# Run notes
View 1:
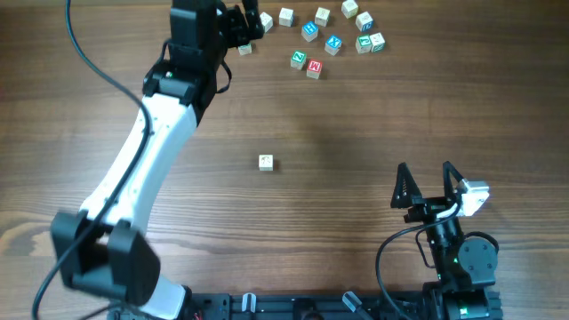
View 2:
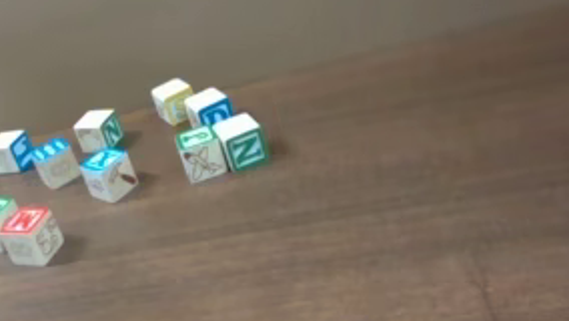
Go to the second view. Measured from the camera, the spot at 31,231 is 429 mm away.
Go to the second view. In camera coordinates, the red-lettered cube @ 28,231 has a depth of 429 mm.
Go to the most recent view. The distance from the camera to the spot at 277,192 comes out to 459 mm.
